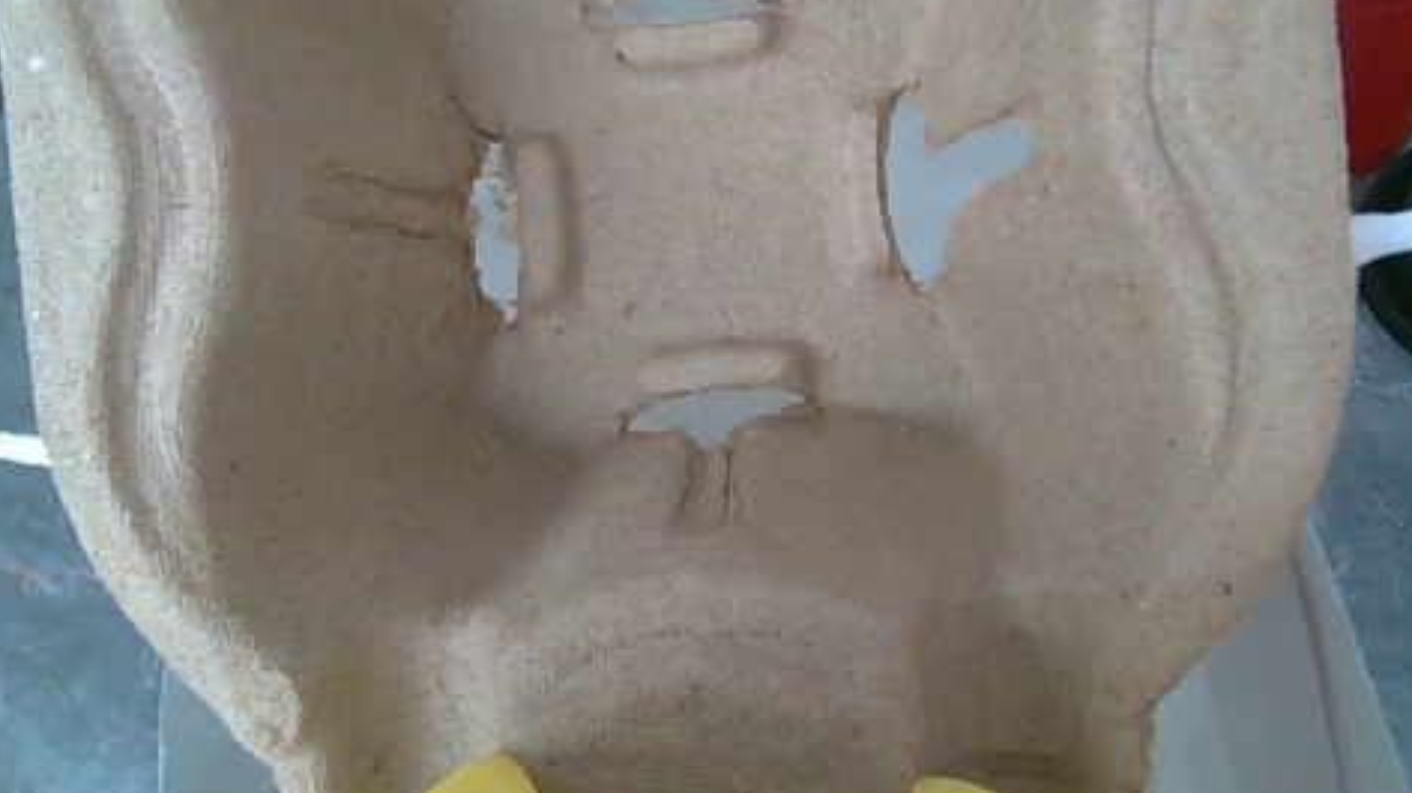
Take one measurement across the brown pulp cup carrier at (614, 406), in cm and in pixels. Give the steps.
True size ≈ 9.7 cm
Edges: (37, 406), (1338, 406)
Size in the image = 1338 - 37 = 1301 px
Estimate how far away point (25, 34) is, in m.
0.084
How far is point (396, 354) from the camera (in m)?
0.109
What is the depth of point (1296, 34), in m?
0.084
